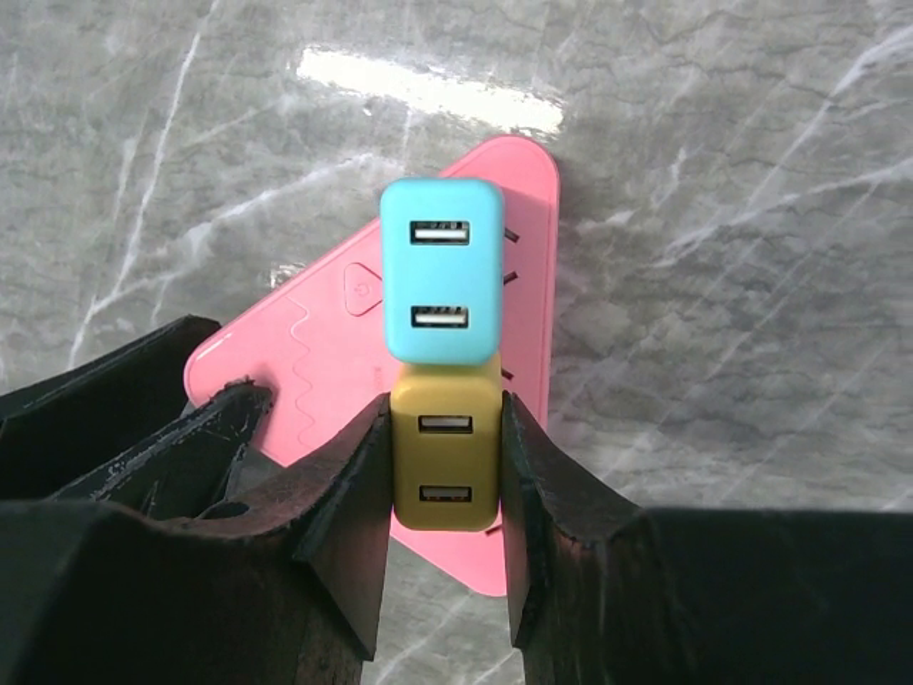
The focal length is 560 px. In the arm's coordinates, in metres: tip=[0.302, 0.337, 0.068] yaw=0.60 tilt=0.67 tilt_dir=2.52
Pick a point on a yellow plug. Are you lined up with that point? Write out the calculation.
Yellow plug: pixel (445, 464)
Where the gripper would land, going straight down: (447, 409)
Gap right in the picture ~ 0.007 m
Gap up in the picture ~ -0.005 m
Picture right, in the arm's axes = (cos(yaw), sin(yaw)) = (cos(0.60), sin(0.60)) = (0.825, 0.565)
Picture up, in the arm's axes = (-sin(yaw), cos(yaw)) = (-0.565, 0.825)
Move = gap right * picture right + gap up * picture up = 0.007 * (0.825, 0.565) + (-0.005) * (-0.565, 0.825) = (0.009, 0.000) m
New position = tip + move = (0.302, 0.337) + (0.009, 0.000) = (0.311, 0.337) m
Distance to move = sqrt(0.009**2 + 0.000**2) = 0.009 m
Lined up (within 0.02 m)? 0.009 < 0.02, so yes
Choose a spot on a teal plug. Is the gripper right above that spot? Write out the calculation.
Teal plug: pixel (441, 271)
Where the gripper would land, going straight down: (447, 409)
Gap right in the picture ~ 0.005 m
Gap up in the picture ~ 0.039 m
Picture right, in the arm's axes = (cos(yaw), sin(yaw)) = (cos(0.60), sin(0.60)) = (0.825, 0.565)
Picture up, in the arm's axes = (-sin(yaw), cos(yaw)) = (-0.565, 0.825)
Move = gap right * picture right + gap up * picture up = 0.005 * (0.825, 0.565) + 0.039 * (-0.565, 0.825) = (-0.018, 0.035) m
New position = tip + move = (0.302, 0.337) + (-0.018, 0.035) = (0.284, 0.372) m
Distance to move = sqrt((-0.018)**2 + 0.035**2) = 0.039 m
Lined up (within 0.02 m)? 0.039 >= 0.02, so no
